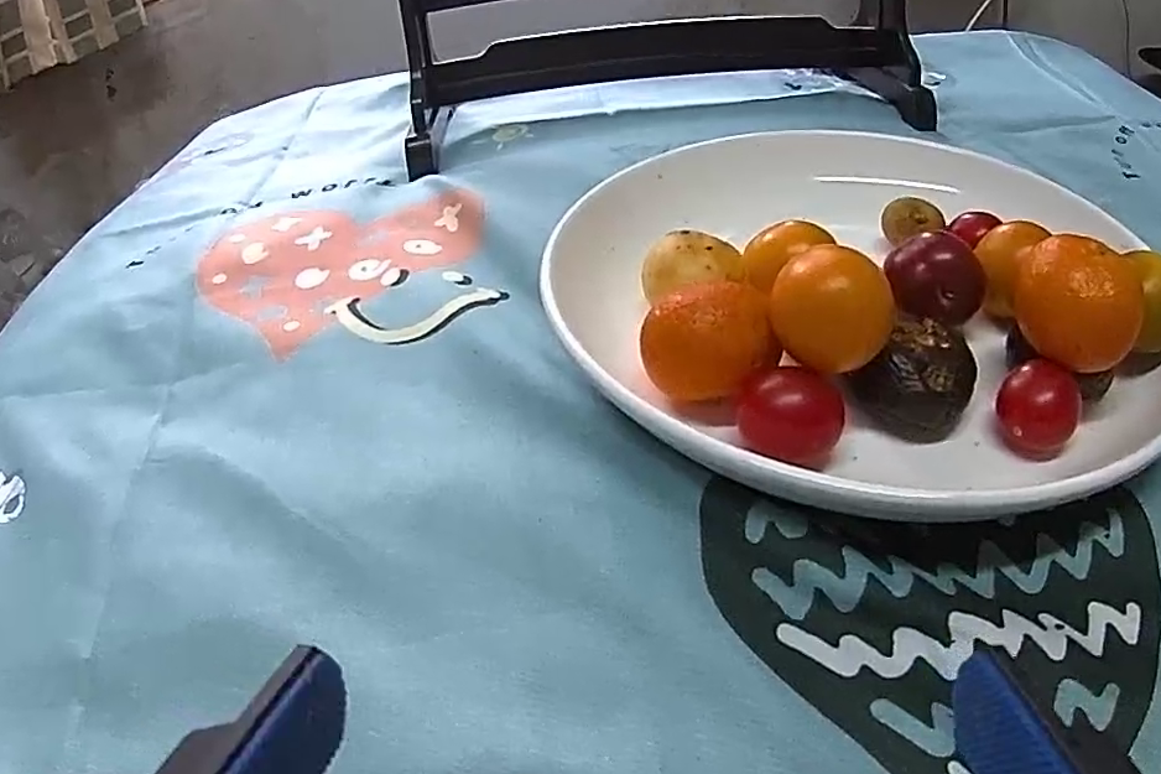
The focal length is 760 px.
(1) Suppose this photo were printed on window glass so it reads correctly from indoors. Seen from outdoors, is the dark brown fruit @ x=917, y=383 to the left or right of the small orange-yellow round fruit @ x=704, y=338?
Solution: left
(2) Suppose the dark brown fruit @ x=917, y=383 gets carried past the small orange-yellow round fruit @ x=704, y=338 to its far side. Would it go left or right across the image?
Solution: left
